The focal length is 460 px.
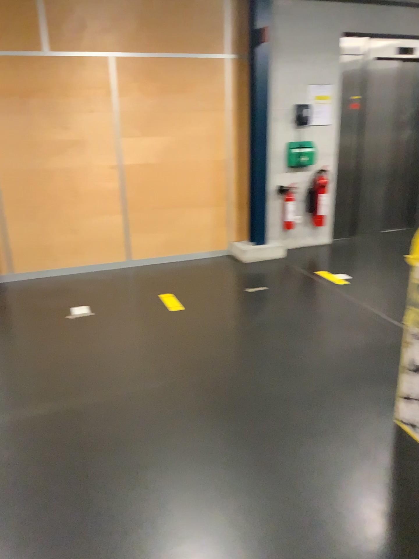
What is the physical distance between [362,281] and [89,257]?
271cm

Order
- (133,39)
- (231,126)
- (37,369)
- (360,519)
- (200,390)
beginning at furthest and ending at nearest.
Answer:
(231,126), (133,39), (37,369), (200,390), (360,519)

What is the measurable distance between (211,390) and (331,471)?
0.84m

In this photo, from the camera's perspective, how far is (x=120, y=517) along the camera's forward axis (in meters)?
1.79

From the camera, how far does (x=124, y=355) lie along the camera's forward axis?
120 inches

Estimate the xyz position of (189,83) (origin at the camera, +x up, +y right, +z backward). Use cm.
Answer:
(190, -19, -463)

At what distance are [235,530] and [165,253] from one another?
3517 mm

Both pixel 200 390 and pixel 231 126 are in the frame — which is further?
pixel 231 126

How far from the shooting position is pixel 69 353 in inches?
122

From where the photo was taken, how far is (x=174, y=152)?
15.6 feet

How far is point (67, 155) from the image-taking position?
445cm

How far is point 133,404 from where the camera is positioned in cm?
253

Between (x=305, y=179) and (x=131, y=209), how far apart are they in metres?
1.86

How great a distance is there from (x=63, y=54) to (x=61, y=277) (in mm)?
2054

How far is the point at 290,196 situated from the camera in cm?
494

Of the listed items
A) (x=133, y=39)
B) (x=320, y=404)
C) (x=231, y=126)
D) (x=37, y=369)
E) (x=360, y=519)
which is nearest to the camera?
(x=360, y=519)

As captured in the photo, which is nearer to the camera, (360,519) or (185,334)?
(360,519)

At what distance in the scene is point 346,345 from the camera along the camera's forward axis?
10.2ft

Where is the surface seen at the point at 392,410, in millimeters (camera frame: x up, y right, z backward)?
(-676, 909, -2291)

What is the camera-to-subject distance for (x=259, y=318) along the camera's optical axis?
3.57 m

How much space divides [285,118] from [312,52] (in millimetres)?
650

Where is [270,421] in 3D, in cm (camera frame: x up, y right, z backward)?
(-75, 31, -234)
